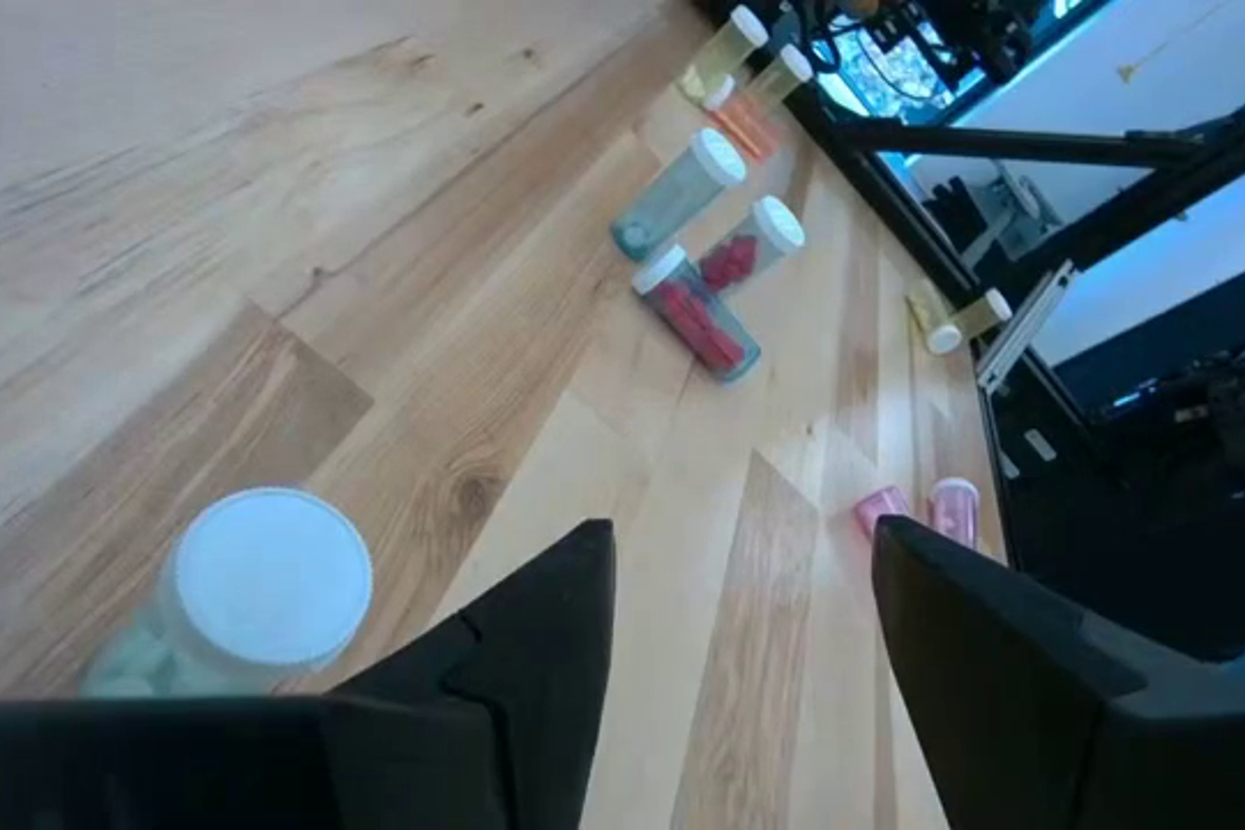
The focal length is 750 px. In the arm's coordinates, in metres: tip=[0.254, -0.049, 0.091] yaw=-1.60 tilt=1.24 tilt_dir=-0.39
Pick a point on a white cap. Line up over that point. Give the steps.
White cap: at (711, 148)
Where the gripper would land: (389, 734)
Offset right in the picture ≈ 0.042 m
Offset up in the picture ≈ 0.228 m
Picture right, in the arm's axes = (cos(yaw), sin(yaw)) = (cos(-1.60), sin(-1.60)) = (-0.029, -1.000)
Picture up, in the arm's axes = (-sin(yaw), cos(yaw)) = (1.000, -0.029)
Move = offset right * picture right + offset up * picture up = 0.042 * (-0.029, -1.000) + 0.228 * (1.000, -0.029) = (0.227, -0.049) m
Target = tip + move = (0.254, -0.049) + (0.227, -0.049) = (0.481, -0.098) m
Length of the move = sqrt(0.227^2 + (-0.049)^2) = 0.232 m
Lined up to begin with (within 0.02 m)? 0.232 >= 0.02, so no
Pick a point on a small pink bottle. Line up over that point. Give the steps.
Small pink bottle: at (953, 494)
Where the gripper would land: (389, 734)
Offset right in the picture ≈ 0.287 m
Offset up in the picture ≈ 0.201 m
Picture right, in the arm's axes = (cos(yaw), sin(yaw)) = (cos(-1.60), sin(-1.60)) = (-0.029, -1.000)
Picture up, in the arm's axes = (-sin(yaw), cos(yaw)) = (1.000, -0.029)
Move = offset right * picture right + offset up * picture up = 0.287 * (-0.029, -1.000) + 0.201 * (1.000, -0.029) = (0.193, -0.293) m
Target = tip + move = (0.254, -0.049) + (0.193, -0.293) = (0.447, -0.342) m
Length of the move = sqrt(0.193^2 + (-0.293)^2) = 0.351 m
Lined up to begin with (within 0.02 m)? 0.351 >= 0.02, so no
